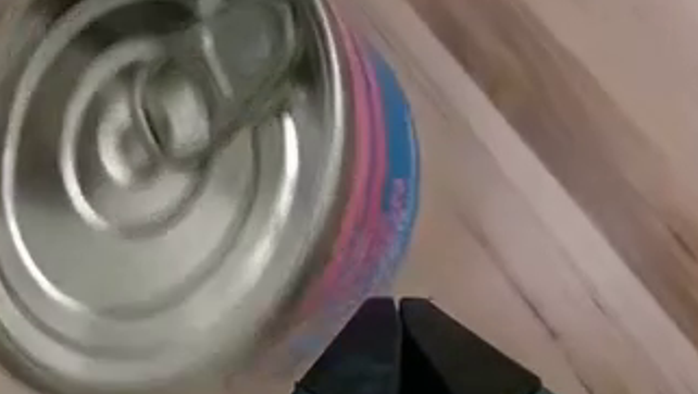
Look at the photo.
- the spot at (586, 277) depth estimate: 123 mm
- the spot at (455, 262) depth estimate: 133 mm
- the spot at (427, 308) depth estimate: 101 mm
